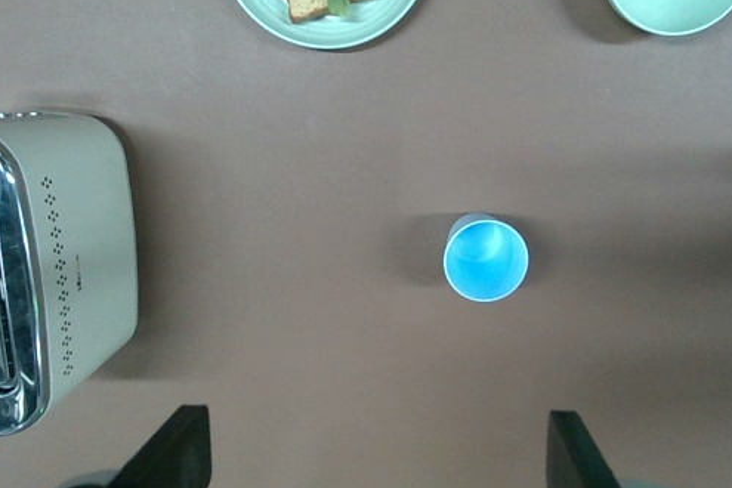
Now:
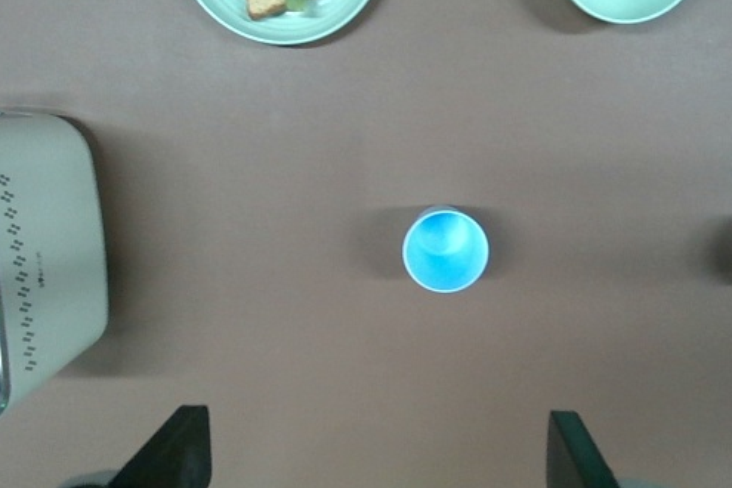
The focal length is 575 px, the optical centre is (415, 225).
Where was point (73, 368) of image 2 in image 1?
[104, 372]
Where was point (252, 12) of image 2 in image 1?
[293, 15]
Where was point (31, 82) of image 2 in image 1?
[66, 81]
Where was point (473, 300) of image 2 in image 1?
[511, 309]
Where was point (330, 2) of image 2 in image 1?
[372, 6]
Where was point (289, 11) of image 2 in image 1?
[330, 15]
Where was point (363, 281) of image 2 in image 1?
[395, 288]
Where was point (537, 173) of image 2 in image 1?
[574, 183]
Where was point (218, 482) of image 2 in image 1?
[241, 485]
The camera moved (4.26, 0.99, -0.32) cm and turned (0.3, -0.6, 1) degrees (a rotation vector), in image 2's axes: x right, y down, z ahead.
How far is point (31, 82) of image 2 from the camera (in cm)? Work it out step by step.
Same point in image 1: (66, 81)
Lens distortion: small
Without the rotation = (66, 81) rotated by (-0.3, 0.6, -1) degrees = (72, 91)
Parallax in x = 72 - 31 = 41 px
Pixels from centre = 72 - 415 = -343 px
Depth = (focal length × move right - pixels from centre × move ahead) / parallax = (575 × 4.26 - (-343) × (-0.32)) / 41 = (2449.5 - 109.76) / 41 = 2339.74 / 41 = 57.1 cm
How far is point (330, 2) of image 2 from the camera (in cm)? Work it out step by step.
Same point in image 1: (372, 6)
Lens distortion: small
Without the rotation = (372, 6) rotated by (-0.3, 0.6, -1) degrees = (374, 10)
Parallax in x = 374 - 330 = 44 px
Pixels from centre = 374 - 415 = -41 px
Depth = (focal length × move right - pixels from centre × move ahead) / parallax = (575 × 4.26 - (-41) × (-0.32)) / 44 = (2449.5 - 13.12) / 44 = 2436.38 / 44 = 55.4 cm
